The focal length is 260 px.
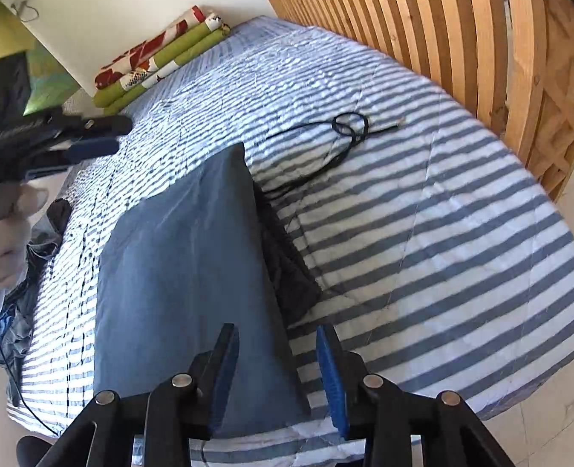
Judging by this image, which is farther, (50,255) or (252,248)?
(50,255)

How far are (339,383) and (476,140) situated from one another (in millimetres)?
243

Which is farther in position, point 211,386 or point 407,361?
point 407,361

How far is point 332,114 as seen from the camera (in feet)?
0.921

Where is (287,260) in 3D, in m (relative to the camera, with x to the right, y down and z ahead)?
(0.001, 0.019, 0.183)

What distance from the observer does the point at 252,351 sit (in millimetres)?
142

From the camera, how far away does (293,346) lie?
16.3 cm

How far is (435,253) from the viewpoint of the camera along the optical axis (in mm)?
157

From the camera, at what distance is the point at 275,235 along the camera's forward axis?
0.659ft

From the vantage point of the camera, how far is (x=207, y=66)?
74.9 cm

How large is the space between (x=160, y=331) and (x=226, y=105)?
0.383 meters

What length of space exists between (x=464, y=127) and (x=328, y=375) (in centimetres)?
25.6

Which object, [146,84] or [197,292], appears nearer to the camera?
[197,292]

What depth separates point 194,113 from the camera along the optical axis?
45.9 cm

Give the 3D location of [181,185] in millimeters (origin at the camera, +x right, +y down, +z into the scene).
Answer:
(-109, -52, 257)

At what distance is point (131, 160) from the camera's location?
0.488 meters

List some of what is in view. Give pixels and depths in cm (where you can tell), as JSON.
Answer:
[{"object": "pants", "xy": [185, 274], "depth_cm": 19.2}, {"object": "striped bedsheet", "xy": [425, 240], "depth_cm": 16.5}, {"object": "wooden slat rail", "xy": [425, 26]}, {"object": "black cord", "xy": [353, 139]}]

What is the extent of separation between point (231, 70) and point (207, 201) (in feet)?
1.644
